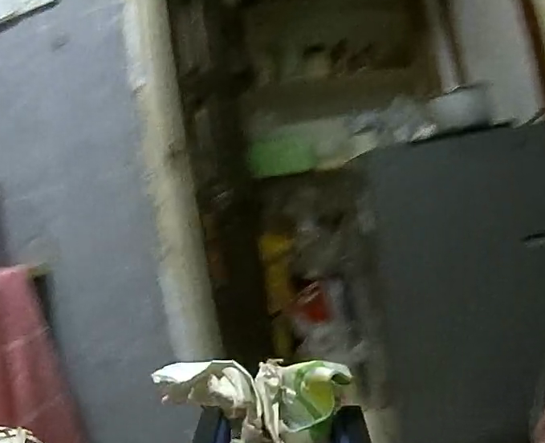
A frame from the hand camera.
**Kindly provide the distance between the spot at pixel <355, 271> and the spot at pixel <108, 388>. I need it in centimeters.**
93.2 centimeters.

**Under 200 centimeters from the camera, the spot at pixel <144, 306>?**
Yes.

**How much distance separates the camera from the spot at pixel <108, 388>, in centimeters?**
78.0 centimeters.

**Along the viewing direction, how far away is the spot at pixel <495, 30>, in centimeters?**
134.1 centimeters.

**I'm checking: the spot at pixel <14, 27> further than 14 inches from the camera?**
Yes.

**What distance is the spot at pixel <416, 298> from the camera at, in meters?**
1.093 meters.

